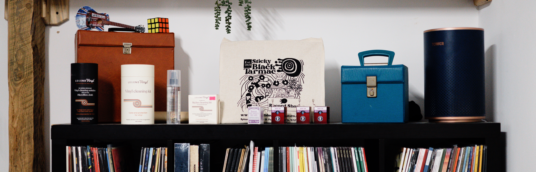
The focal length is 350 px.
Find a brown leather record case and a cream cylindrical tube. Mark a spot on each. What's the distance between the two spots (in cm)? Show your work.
Brown leather record case: at (116, 57), depth ≈ 114.3 cm
Cream cylindrical tube: at (137, 94), depth ≈ 105.0 cm
Gap across the image ≈ 15.6 cm
Depth gap = 114.3 - 105.0 = 9.3 cm
Straight-line distance = √(gap across the image² + depth gap²) = √(15.6² + 9.3²) = 18.2 cm
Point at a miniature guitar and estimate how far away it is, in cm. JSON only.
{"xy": [98, 21], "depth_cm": 128.2}
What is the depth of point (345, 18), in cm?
133.3
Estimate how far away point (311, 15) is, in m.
1.336
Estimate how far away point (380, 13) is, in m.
1.332
